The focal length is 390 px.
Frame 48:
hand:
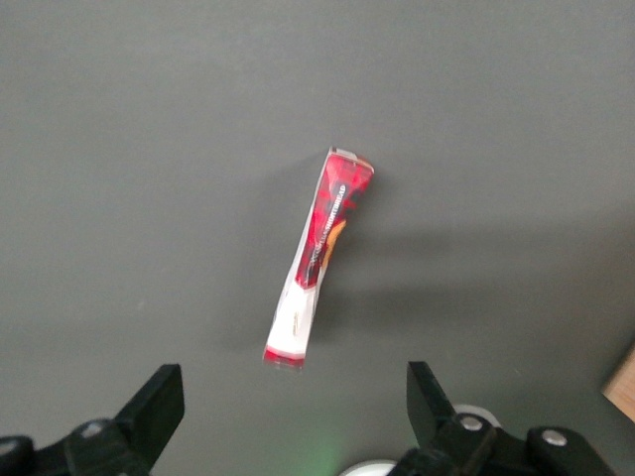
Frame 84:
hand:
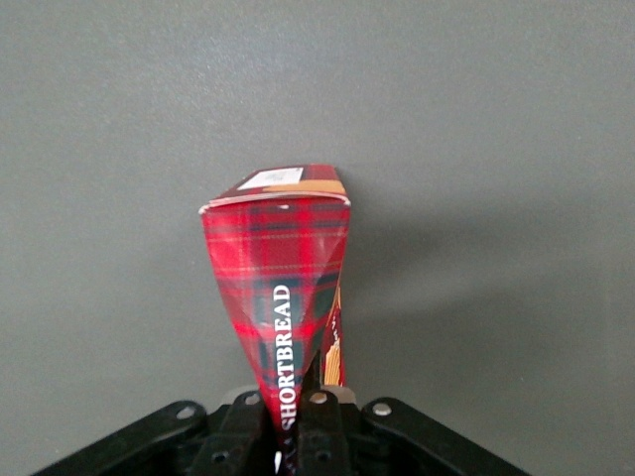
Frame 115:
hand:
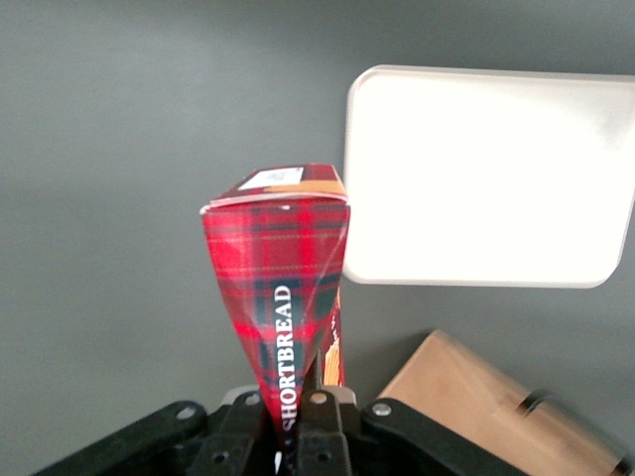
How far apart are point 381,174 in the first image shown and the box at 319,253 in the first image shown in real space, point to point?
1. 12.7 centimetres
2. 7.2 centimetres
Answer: 1
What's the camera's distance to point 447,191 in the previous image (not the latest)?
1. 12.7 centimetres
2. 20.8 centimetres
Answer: 2
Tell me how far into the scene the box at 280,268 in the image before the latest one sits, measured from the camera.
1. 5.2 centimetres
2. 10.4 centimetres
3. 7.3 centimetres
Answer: 2
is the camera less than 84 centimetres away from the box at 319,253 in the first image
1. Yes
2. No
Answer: 1
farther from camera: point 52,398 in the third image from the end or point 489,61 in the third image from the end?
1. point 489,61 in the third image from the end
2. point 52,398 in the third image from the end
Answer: 2
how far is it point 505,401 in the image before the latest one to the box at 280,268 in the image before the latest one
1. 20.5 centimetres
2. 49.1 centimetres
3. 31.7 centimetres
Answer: 1
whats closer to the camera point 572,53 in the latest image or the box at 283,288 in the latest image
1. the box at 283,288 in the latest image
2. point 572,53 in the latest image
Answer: 1
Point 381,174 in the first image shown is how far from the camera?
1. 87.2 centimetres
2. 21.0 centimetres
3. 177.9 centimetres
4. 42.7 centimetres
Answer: 4
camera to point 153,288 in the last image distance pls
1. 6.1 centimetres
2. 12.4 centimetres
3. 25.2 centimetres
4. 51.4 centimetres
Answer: 4
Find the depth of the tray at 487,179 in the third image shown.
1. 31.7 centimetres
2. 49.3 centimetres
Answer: 2
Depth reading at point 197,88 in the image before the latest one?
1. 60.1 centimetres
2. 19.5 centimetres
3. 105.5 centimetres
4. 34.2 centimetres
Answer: 2
